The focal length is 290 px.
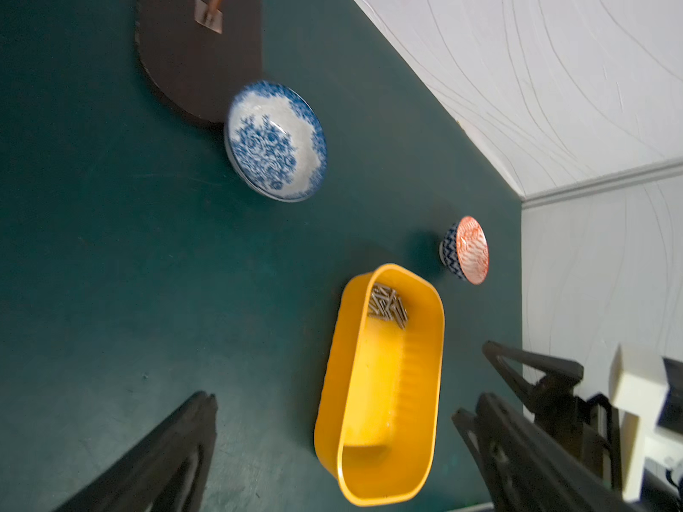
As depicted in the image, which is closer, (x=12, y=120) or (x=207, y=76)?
(x=12, y=120)

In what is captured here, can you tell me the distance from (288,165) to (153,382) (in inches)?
9.35

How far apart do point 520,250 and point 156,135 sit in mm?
833

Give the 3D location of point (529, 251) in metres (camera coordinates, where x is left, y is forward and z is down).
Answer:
(-0.517, 0.777, -0.011)

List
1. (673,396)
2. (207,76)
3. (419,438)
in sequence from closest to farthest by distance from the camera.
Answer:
(673,396), (207,76), (419,438)

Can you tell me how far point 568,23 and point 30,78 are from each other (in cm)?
68.6

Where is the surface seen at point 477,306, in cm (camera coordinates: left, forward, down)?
(-28.4, 59.5, 9.9)

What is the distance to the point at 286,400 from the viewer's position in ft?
1.049

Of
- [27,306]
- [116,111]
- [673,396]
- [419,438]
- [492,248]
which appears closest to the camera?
[673,396]

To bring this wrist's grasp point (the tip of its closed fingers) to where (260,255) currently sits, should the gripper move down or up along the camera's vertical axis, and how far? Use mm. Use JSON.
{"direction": "up", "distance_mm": 49}

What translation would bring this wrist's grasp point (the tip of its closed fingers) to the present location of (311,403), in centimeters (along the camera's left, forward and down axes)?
(3.7, 24.1, 11.2)

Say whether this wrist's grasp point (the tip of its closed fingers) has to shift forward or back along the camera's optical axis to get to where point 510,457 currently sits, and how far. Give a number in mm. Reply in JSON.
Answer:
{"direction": "back", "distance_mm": 19}

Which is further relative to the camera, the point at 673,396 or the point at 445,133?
the point at 445,133

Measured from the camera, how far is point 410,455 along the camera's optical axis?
37.6cm

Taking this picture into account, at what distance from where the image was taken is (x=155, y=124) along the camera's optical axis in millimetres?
266

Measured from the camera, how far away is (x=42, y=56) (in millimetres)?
223

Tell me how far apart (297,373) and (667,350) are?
2.428 ft

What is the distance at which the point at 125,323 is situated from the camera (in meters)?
0.240

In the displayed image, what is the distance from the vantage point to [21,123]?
0.213 metres

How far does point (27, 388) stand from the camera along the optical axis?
0.204 m

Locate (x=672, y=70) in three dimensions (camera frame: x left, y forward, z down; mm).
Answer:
(-573, 474, -300)

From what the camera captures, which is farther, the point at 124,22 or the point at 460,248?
the point at 460,248

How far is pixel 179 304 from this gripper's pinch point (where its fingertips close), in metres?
0.225

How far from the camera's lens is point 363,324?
316mm

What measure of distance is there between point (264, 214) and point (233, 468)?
23.8 centimetres

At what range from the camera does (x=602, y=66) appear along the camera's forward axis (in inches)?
19.40
